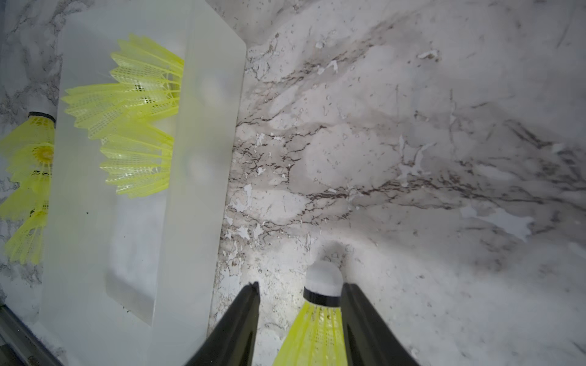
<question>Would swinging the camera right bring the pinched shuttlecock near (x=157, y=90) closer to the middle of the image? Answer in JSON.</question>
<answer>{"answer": "no"}</answer>
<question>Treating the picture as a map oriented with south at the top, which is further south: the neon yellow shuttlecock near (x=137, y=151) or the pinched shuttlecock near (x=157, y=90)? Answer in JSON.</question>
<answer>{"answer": "the pinched shuttlecock"}</answer>
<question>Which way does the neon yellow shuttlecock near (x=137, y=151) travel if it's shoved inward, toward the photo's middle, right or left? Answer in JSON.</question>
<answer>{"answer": "right"}</answer>
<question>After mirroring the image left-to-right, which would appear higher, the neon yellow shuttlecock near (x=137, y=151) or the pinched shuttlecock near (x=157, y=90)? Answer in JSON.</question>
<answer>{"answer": "the pinched shuttlecock"}</answer>
